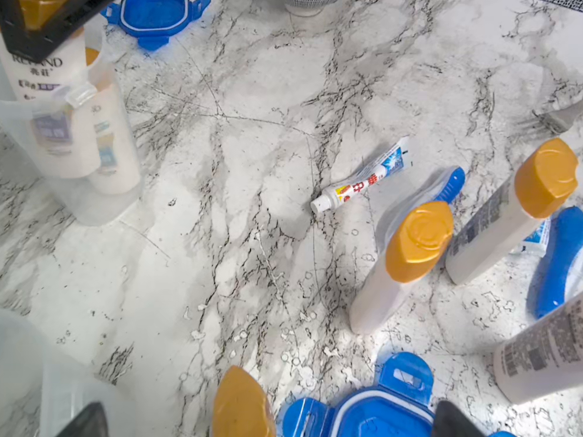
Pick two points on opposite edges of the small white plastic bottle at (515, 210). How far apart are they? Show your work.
Real size: about 11.4 cm
Edges: (449, 276), (573, 153)
Size in pixels = sqrt((573 - 449)^2 + (276 - 153)^2) = 175 px
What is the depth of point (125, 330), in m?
0.271
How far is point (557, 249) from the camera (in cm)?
30.5
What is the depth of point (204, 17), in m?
0.444
